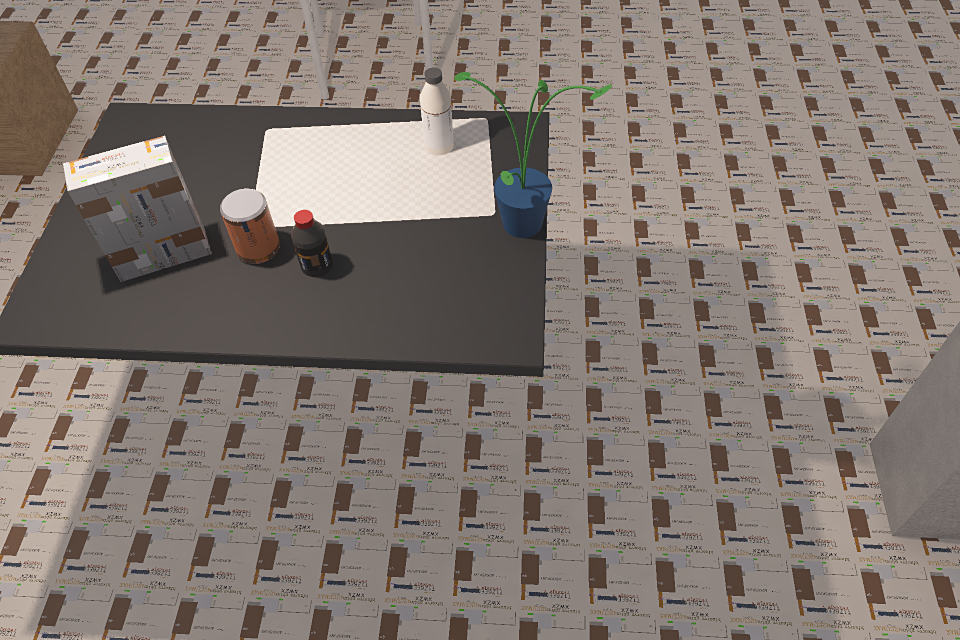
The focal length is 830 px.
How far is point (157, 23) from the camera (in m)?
3.244
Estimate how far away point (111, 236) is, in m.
1.296
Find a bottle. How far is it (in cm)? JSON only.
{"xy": [311, 245], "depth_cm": 130.8}
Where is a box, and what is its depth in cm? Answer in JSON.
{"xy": [137, 208], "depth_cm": 127.6}
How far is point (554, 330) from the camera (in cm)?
230.5
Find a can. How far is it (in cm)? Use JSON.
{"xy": [250, 225], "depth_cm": 131.3}
